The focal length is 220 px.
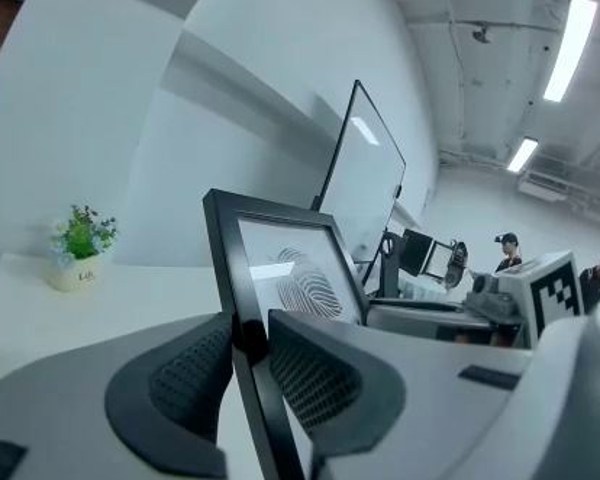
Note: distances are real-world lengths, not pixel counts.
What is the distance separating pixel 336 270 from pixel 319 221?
0.149 ft

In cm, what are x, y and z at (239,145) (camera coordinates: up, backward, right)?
(41.0, -86.6, -25.1)

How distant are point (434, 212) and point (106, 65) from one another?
527.3cm

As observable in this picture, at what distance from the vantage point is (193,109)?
0.65 m

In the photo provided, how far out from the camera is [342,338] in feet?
0.27

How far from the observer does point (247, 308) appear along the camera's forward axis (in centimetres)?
11.8

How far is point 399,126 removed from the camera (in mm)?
1930

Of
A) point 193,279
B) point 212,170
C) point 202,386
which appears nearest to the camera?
point 202,386

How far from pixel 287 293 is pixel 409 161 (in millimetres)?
2876

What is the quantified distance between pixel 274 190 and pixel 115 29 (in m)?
0.96

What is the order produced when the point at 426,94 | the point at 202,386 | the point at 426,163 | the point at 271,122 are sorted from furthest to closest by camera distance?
1. the point at 426,163
2. the point at 426,94
3. the point at 271,122
4. the point at 202,386

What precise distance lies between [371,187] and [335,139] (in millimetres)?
398

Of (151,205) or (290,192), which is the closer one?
(151,205)

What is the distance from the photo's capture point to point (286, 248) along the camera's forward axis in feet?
0.51

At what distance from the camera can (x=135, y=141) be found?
414mm

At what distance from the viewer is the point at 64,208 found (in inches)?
13.14

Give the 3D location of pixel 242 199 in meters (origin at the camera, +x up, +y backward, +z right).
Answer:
(0.027, -0.141, -0.038)

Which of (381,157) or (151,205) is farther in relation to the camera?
(381,157)

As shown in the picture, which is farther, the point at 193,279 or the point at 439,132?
the point at 439,132

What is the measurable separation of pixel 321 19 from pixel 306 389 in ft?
4.29

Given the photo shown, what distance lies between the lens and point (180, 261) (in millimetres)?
852

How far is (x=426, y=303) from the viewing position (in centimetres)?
21.4

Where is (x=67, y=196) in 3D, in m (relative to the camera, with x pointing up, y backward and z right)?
(0.084, -0.330, -0.546)
